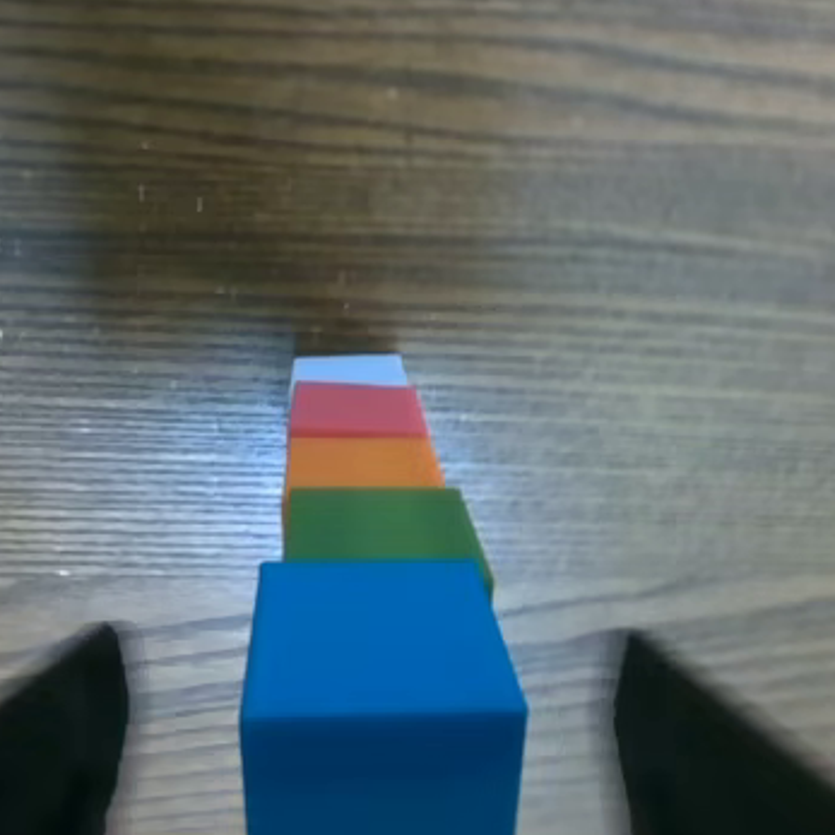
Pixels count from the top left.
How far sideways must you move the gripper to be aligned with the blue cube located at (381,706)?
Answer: Right by 0.2 centimetres.
